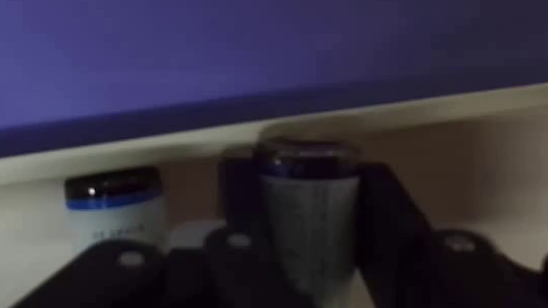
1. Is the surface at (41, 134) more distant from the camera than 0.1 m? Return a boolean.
true
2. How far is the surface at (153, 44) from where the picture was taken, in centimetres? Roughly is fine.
20 cm
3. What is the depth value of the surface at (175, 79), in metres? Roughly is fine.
0.20 m
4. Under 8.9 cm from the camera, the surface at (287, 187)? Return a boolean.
false
